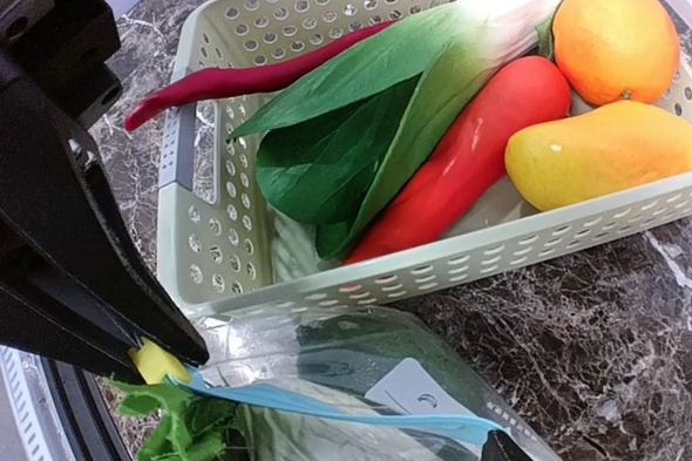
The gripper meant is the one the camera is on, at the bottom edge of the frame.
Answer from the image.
Question: Left of the end effector or right of it, where's the yellow fruit seen at (x=616, y=148)?
Answer: right

Question: Determine the left-right offset of the basket seen at (x=230, y=255) from the fingertips. Answer in cm. Round it.
Answer: 7 to the left

Question: Please tell me if, in the camera image, the end effector must shift up or down to be aimed at the yellow fruit seen at (x=616, y=148).
Answer: up

Question: Tell me the distance from the viewpoint to the yellow fruit seen at (x=616, y=148). Answer in cm. Round it.
Answer: 15

Question: How far is it, along the gripper's heading, from the fingertips to the basket seen at (x=230, y=255)? Answer in cm. Round it.
Answer: 12

